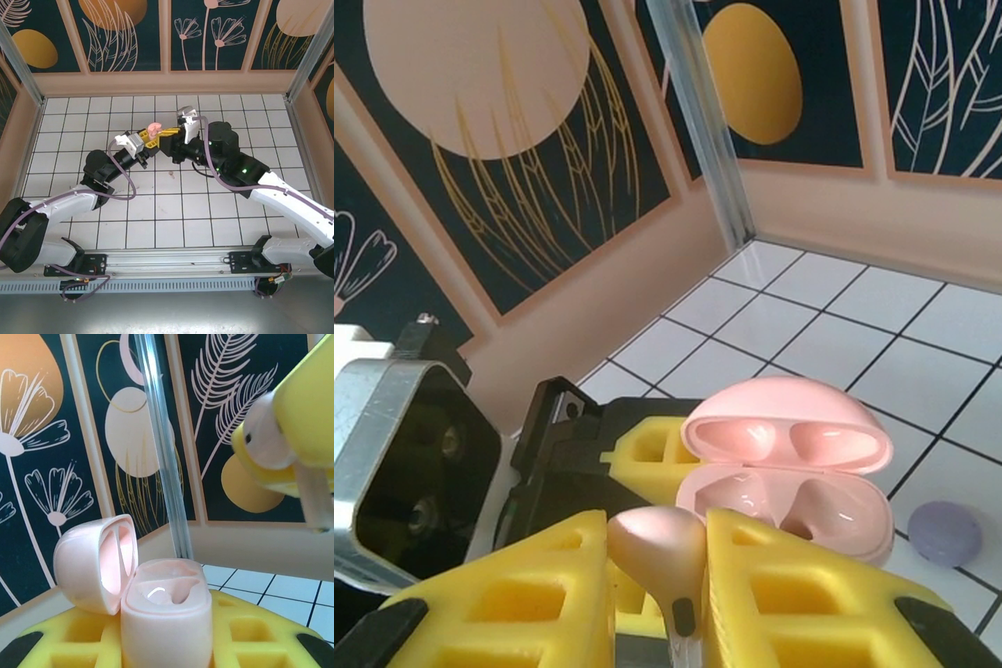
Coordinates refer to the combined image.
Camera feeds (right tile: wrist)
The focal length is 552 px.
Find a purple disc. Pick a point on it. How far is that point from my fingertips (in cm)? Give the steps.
Where the fingertips would meet: at (658, 542), depth ≈ 9.3 cm
Purple disc: at (945, 535), depth ≈ 40.3 cm
Ahead = object depth - fingertip depth = 40.3 - 9.3 = 31.0 cm
Right of the fingertips ≈ 21.9 cm
Down from the fingertips ≈ 11.0 cm
Distance = √(ahead² + right² + down²) = √(31.0² + 21.9² + 11.0²) = 39.5 cm
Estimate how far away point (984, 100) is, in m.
0.512
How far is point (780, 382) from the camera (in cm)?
12.9
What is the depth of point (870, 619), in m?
0.059
